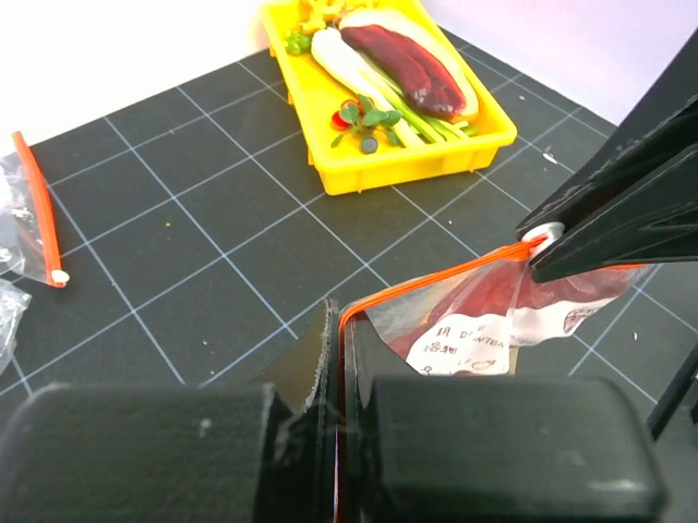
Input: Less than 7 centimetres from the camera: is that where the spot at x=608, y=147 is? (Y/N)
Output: N.
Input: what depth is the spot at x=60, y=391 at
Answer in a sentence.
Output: The range from the camera to the spot at x=60, y=391 is 3.5 centimetres.
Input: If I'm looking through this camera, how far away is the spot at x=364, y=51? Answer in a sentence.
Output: The spot at x=364, y=51 is at a depth of 59.9 centimetres.
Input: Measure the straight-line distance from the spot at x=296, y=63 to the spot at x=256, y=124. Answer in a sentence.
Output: Measured point to point, the spot at x=296, y=63 and the spot at x=256, y=124 are 15.0 centimetres apart.
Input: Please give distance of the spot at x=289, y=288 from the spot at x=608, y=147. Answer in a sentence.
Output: The distance from the spot at x=289, y=288 to the spot at x=608, y=147 is 34.2 centimetres.
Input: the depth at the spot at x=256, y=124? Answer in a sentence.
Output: The depth of the spot at x=256, y=124 is 57.8 centimetres.
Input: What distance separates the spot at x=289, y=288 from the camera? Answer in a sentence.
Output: The distance between the camera and the spot at x=289, y=288 comes out to 43.9 centimetres.
